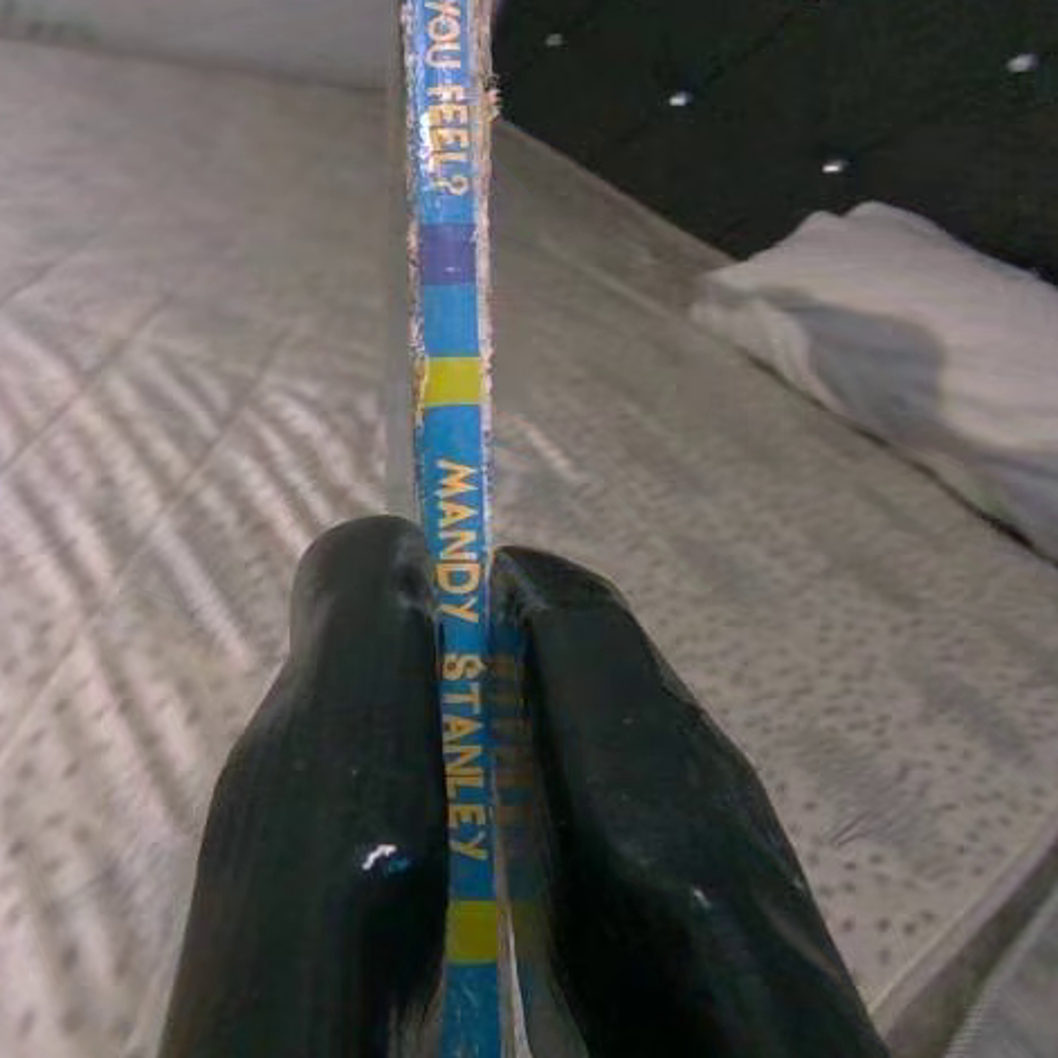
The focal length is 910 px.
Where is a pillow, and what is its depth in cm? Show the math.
Pixel: (919, 338)
Opposite edges: (894, 448), (1014, 268)
Size in pixels = √((1014 - 894)² + (448 - 268)²) = 216 px
Real size ≈ 23.7 cm
Distance = focal length × real size / size in pixels = 910 × 23.7 / 216 = 99.8 cm
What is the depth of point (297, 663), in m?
0.072
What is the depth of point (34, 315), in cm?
64.6
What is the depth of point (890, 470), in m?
0.920
